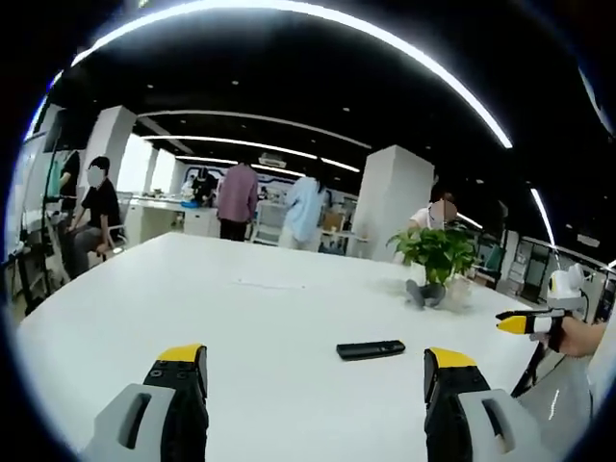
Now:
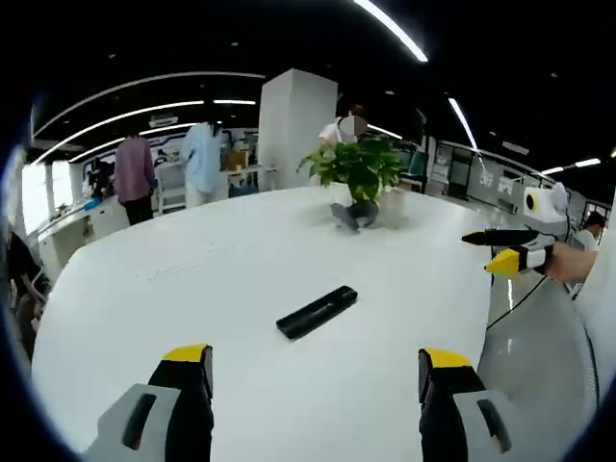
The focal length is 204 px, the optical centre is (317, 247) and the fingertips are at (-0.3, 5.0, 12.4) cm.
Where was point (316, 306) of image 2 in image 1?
[373, 345]
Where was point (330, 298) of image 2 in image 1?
[384, 345]
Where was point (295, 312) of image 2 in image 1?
[355, 343]
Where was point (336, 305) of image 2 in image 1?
[387, 350]
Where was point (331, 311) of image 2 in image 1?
[382, 353]
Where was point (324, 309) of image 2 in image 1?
[378, 350]
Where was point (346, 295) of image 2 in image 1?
[397, 346]
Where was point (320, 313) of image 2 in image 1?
[374, 351]
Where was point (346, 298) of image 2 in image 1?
[396, 349]
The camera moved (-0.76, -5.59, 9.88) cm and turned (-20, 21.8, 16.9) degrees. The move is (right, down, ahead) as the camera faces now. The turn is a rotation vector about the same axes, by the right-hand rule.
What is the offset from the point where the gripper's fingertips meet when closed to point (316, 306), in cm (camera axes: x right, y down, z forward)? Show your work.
In image 1: (373, 345)
Lens distortion: too large to triangulate
Depth by eye ≈ 32.1 cm
Right of the camera ≈ -0.2 cm
Down from the camera ≈ 9.6 cm
From the fingertips = (right, down, depth) − fingertips = (-0.2, 9.6, 32.1) − (-0.3, 5.0, 12.4) = (0.1, 4.6, 19.7) cm
Would the fingertips close on that exact spot? no
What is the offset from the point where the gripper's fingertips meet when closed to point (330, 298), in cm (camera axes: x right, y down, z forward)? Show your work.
In image 1: (384, 345)
Lens distortion: too large to triangulate
Depth by eye ≈ 33.8 cm
Right of the camera ≈ 2.1 cm
Down from the camera ≈ 8.8 cm
From the fingertips = (right, down, depth) − fingertips = (2.1, 8.8, 33.8) − (-0.3, 5.0, 12.4) = (2.4, 3.8, 21.4) cm
Would the fingertips close on that exact spot? no
